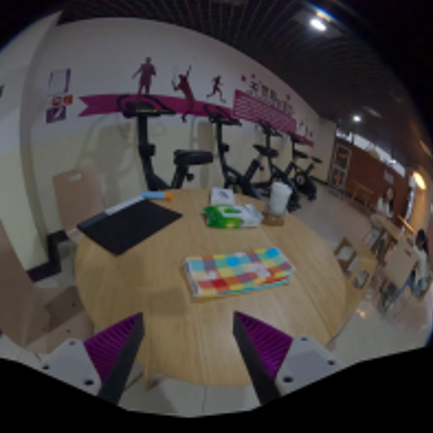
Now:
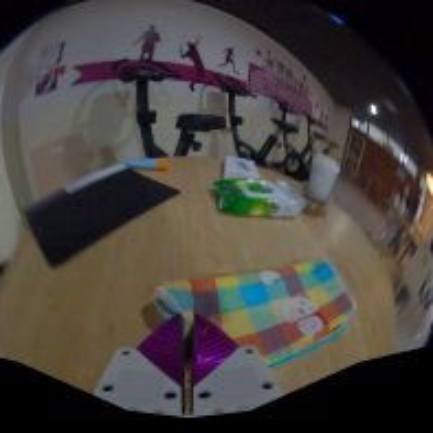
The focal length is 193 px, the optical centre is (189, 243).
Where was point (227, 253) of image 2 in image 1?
[211, 247]
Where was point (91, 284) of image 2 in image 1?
[142, 262]
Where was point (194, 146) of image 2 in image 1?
[188, 176]
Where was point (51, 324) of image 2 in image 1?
[121, 281]
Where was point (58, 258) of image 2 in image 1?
[117, 251]
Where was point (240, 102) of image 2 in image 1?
[227, 130]
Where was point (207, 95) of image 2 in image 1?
[197, 125]
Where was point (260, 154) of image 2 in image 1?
[245, 178]
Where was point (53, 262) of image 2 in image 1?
[115, 253]
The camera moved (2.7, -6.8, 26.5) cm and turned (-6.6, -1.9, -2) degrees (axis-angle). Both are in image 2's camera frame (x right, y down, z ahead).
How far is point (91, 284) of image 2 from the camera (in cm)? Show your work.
In image 1: (142, 262)
Lens distortion: too large to triangulate
Depth by eye ≈ 23.5 cm
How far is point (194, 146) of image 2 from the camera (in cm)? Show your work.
In image 1: (188, 176)
Lens distortion: too large to triangulate
Depth by eye ≈ 100.4 cm
